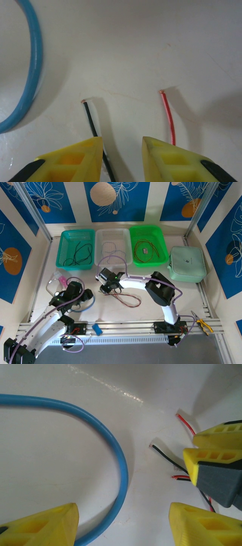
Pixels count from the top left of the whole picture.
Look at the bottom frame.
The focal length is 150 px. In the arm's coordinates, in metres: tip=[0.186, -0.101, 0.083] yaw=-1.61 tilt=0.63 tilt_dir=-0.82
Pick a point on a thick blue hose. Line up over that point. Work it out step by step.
Thick blue hose: at (121, 462)
Where the gripper would land: (93, 487)
Gap right in the image ≈ 0.030 m
Gap up in the image ≈ 0.025 m
Image right, in the arm's axes = (cos(yaw), sin(yaw)) = (cos(-1.61), sin(-1.61)) = (-0.039, -0.999)
Image up, in the arm's axes = (-sin(yaw), cos(yaw)) = (0.999, -0.039)
Move = gap right × image right + gap up × image up = 0.030 × (-0.039, -0.999) + 0.025 × (0.999, -0.039) = (0.024, -0.031) m
Target = tip + move = (0.186, -0.101) + (0.024, -0.031) = (0.210, -0.132) m
Length of the move = √(0.024² + (-0.031)²) = 0.039 m
Already lined up (within 0.02 m)? 0.039 ≥ 0.02, so no
